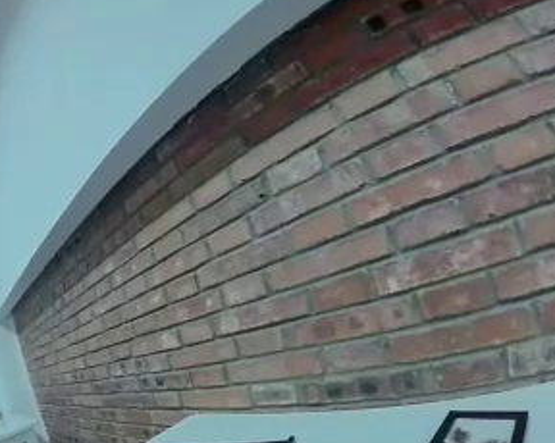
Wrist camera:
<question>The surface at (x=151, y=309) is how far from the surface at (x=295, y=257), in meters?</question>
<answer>0.438 meters</answer>
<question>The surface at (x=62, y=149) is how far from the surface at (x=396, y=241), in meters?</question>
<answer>0.869 meters</answer>
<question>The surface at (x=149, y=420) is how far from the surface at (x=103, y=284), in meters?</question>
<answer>0.493 meters</answer>
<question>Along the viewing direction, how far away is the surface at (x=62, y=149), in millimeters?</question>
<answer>730 millimeters</answer>
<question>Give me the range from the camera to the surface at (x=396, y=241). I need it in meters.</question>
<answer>0.494 meters</answer>
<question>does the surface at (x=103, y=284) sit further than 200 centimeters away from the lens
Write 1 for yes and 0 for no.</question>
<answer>0</answer>
